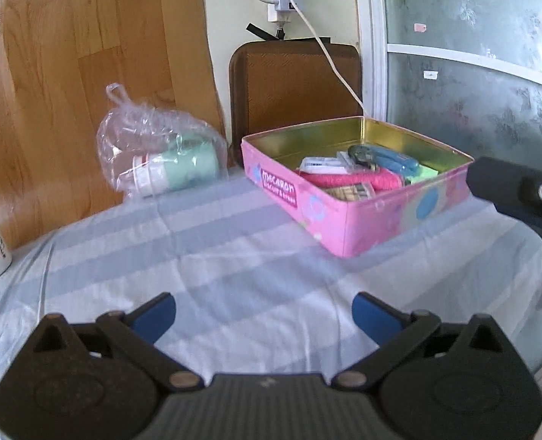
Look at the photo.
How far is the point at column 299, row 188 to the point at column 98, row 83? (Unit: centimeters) 43.6 centimeters
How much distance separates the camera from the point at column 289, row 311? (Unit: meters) 0.256 meters
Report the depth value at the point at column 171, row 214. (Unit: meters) 0.430 meters
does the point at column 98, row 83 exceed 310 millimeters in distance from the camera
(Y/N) Y
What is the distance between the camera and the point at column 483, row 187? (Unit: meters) 0.092 meters
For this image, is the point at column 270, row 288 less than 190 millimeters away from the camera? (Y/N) N
